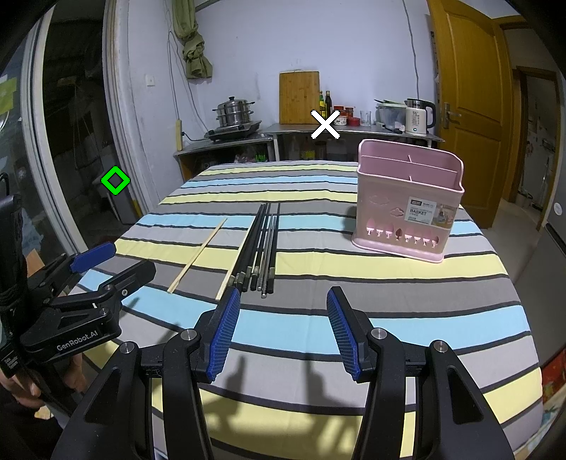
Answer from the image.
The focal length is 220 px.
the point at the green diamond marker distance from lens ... 1506 mm
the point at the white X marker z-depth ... 1389 mm
